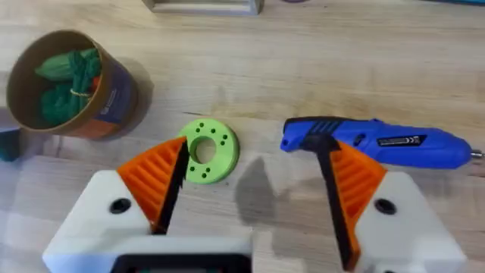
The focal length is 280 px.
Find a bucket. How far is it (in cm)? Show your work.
Position in the image: (103, 117)
Opposite edges: (67, 135), (79, 31)
Span in the image = √((79 - 67)² + (135 - 31)²) = 105 px
True span ≈ 13.2 cm
Distance = focal length × true span / span in the image = 280 × 13.2 / 105 = 35.2 cm
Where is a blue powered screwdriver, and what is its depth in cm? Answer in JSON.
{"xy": [398, 145], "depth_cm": 29.6}
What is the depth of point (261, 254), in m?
0.34
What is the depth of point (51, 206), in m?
0.41
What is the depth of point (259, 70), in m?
0.40
